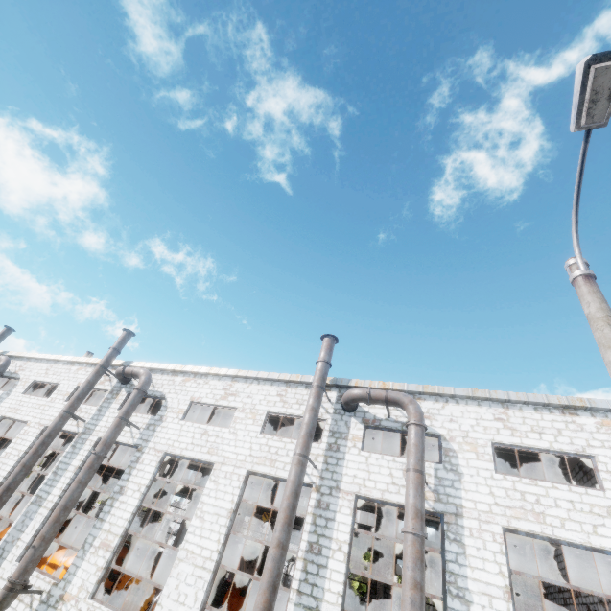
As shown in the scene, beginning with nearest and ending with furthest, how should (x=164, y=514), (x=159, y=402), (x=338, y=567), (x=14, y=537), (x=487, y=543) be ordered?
(x=487, y=543) → (x=338, y=567) → (x=14, y=537) → (x=159, y=402) → (x=164, y=514)

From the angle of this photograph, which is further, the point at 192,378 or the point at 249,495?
the point at 249,495

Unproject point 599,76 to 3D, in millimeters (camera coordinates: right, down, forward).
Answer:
(3710, -2871, 3879)

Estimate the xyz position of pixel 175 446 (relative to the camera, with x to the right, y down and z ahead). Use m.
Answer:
(-6.09, 6.65, 14.30)

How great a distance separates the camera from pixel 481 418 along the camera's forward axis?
451 inches

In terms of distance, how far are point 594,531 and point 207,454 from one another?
44.1ft

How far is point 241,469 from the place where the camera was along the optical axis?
1268cm

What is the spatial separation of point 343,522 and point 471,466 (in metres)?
4.77

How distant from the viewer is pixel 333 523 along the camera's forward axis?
10.5 meters

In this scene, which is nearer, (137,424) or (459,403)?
(459,403)

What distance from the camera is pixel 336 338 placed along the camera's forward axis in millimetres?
14621

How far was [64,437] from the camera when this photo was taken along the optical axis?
4082 centimetres

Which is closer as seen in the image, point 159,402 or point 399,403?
point 399,403

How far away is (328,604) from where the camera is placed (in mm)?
9132

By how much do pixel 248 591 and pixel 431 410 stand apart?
2005cm

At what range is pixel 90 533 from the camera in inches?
496

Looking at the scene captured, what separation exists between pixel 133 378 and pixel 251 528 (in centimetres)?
4444

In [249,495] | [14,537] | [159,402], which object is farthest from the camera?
[249,495]

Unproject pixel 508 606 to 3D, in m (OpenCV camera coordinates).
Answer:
(5.42, 8.06, 8.12)

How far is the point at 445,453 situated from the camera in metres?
11.0

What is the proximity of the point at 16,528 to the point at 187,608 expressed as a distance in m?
9.75

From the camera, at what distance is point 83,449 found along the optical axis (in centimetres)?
1567

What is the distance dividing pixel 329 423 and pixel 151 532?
28.5 metres
